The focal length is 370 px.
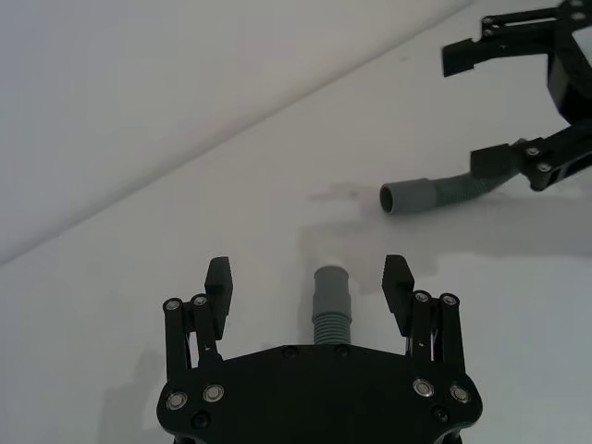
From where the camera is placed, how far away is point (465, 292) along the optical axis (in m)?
0.282

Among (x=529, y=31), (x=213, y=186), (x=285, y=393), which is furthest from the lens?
(x=213, y=186)

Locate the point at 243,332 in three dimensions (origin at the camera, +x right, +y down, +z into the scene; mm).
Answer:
(-41, 87, 291)

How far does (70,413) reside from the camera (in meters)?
0.265

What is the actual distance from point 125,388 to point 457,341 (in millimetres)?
248

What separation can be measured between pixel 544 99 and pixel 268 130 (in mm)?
337

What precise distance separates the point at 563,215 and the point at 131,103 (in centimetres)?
42.1

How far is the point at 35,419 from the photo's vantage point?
26.6cm

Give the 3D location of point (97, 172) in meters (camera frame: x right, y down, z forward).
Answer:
(-0.213, -0.055, 0.390)

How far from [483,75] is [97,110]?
478mm

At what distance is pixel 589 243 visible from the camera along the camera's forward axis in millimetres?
288

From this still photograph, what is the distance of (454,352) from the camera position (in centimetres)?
12.2

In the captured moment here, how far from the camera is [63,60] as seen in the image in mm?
311

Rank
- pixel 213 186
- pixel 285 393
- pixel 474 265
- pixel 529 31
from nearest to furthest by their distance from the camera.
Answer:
pixel 285 393 → pixel 529 31 → pixel 474 265 → pixel 213 186

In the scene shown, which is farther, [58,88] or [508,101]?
[508,101]

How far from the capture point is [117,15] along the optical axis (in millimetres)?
318

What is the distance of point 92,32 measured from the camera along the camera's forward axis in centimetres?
31.4

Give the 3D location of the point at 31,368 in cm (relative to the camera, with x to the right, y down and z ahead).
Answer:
(-21.6, 11.9, 29.5)

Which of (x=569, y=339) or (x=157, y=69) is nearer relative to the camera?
(x=569, y=339)

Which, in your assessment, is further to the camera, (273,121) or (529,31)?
(273,121)

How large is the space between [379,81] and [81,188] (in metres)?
0.409

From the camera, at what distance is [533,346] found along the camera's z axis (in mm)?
245
